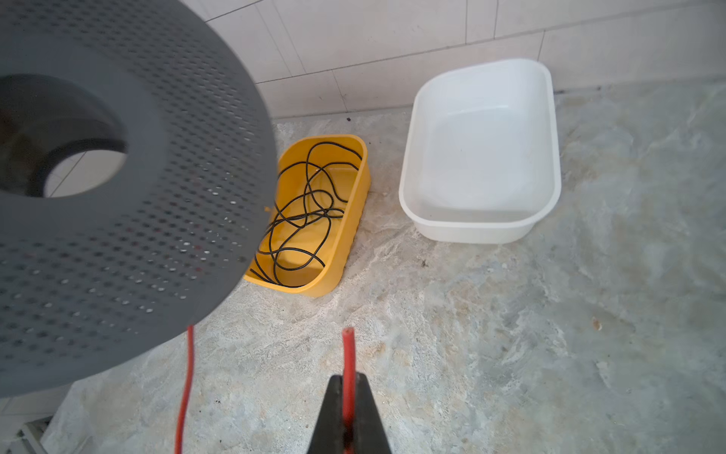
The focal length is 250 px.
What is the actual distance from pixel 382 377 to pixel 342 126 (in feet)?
1.410

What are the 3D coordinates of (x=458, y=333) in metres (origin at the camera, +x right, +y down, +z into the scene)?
(0.124, 0.095, 0.290)

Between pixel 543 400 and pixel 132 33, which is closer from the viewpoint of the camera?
pixel 132 33

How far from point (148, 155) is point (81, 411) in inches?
23.30

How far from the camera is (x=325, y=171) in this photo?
1.517 ft

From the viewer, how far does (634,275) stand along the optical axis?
10.08 inches

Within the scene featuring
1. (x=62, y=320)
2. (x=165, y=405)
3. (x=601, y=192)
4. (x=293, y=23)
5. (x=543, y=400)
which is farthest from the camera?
(x=293, y=23)

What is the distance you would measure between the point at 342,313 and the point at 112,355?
26.5cm

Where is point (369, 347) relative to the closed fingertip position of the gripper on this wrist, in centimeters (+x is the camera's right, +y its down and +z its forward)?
(2.5, 7.0, 22.5)

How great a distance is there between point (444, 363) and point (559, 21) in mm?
427

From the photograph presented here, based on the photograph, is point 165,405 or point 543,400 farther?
point 165,405

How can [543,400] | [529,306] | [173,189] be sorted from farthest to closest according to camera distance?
[529,306], [543,400], [173,189]

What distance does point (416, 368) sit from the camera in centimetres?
29.1

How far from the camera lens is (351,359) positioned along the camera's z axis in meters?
0.088

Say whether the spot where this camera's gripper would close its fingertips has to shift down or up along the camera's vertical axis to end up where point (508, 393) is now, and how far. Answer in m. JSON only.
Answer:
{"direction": "down", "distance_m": 0.087}

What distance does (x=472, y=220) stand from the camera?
33.7 centimetres

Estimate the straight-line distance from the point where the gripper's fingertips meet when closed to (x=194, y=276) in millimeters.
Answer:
86

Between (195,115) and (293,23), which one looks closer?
(195,115)

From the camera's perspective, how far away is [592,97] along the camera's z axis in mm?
352

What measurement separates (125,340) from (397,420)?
0.870 feet

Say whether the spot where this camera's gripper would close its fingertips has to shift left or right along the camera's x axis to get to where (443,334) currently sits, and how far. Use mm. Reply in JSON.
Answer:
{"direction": "right", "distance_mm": 110}

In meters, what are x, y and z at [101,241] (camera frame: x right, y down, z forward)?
(-0.106, -0.002, 0.109)

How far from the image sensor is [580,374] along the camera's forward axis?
24.0 cm

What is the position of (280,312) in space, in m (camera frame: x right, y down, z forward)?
(-0.105, 0.095, 0.386)

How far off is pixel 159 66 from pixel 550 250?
1.240ft

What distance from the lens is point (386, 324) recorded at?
0.323 metres

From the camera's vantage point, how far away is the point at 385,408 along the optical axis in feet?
0.938
